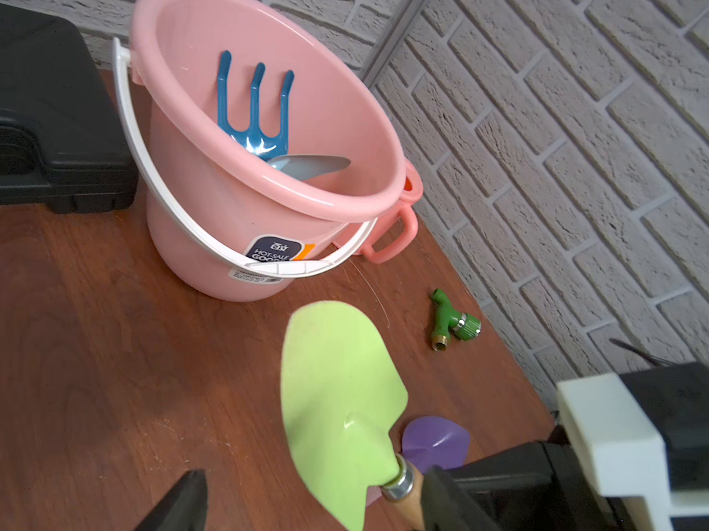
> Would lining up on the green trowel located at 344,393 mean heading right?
Yes
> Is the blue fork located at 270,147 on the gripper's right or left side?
Left
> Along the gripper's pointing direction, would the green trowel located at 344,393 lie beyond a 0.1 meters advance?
No
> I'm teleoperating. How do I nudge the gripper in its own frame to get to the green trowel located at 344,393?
Right 1.3 centimeters, then down 2.2 centimeters, then forward 5.6 centimeters
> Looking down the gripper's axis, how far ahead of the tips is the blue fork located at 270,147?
29.9 centimeters
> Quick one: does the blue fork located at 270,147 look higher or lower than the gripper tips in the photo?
Higher
